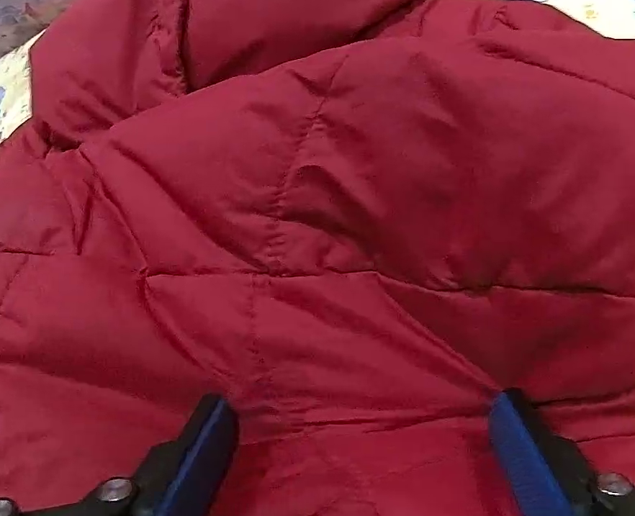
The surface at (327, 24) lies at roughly 0.168 m from the camera.
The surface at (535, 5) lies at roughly 0.144 m from the camera.
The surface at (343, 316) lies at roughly 0.103 m from the camera.
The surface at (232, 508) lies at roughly 0.085 m from the camera.
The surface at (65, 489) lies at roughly 0.091 m from the camera.
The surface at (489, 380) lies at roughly 0.093 m from the camera.
